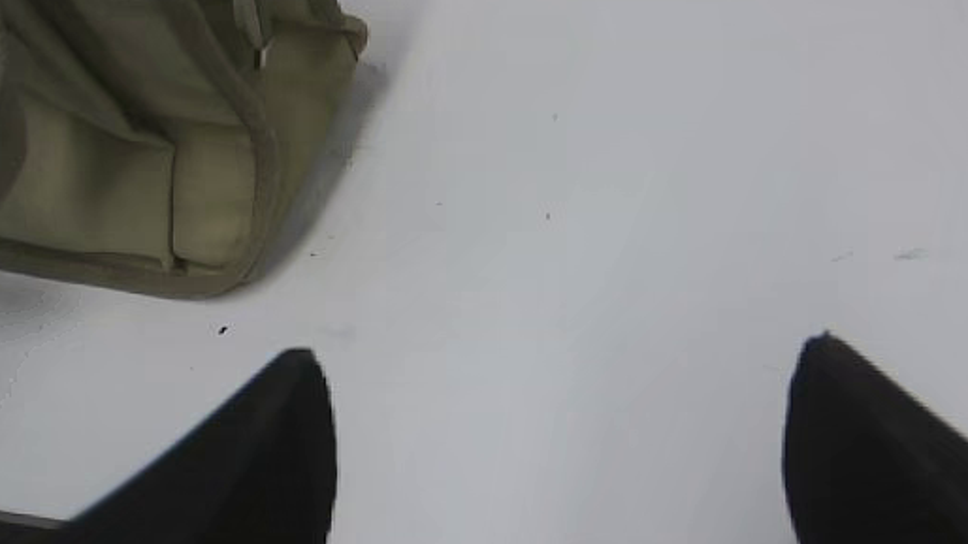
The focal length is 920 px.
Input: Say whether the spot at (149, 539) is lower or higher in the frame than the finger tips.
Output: Lower.
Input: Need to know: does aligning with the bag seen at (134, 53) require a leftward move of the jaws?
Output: Yes.
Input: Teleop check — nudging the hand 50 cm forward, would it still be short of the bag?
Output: No.
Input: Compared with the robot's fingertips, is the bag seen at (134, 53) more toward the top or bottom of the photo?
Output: Top.
